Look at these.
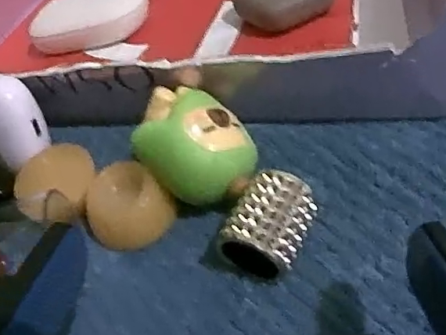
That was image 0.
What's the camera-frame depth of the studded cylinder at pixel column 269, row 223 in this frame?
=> 0.147 m.
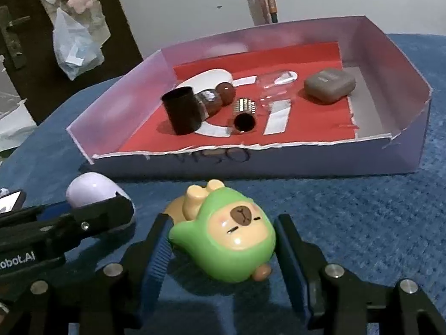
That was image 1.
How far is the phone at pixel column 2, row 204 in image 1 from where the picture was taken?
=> 0.289 m.
